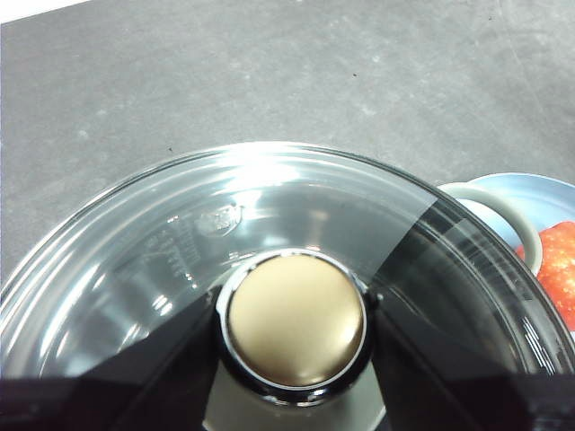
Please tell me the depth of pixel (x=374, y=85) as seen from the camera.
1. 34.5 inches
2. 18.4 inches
2.
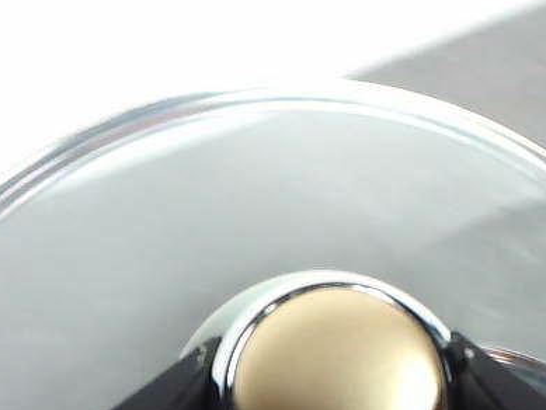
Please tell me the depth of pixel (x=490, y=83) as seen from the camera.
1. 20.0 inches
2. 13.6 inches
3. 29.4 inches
3.
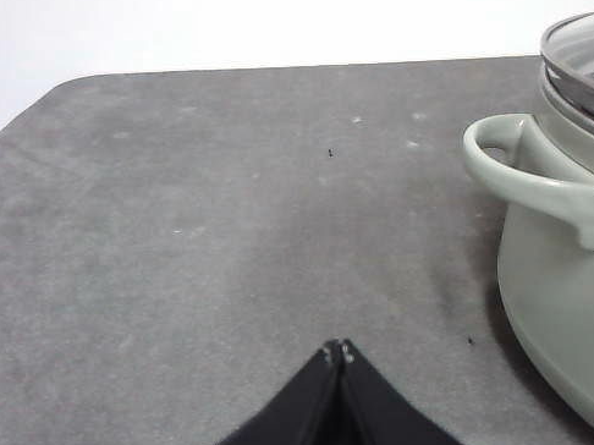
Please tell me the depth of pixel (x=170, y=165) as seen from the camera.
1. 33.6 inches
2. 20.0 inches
2.
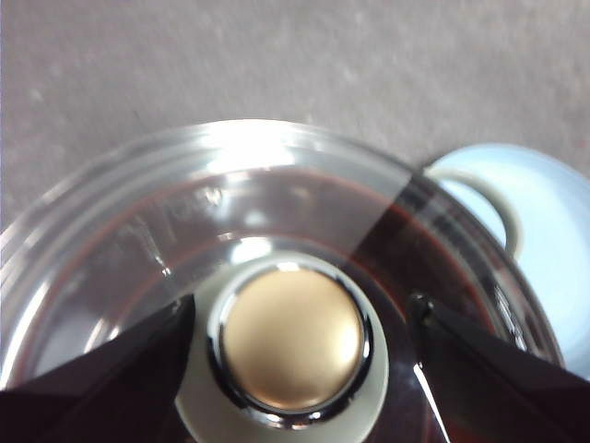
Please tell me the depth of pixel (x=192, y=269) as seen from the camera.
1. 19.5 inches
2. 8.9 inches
2.
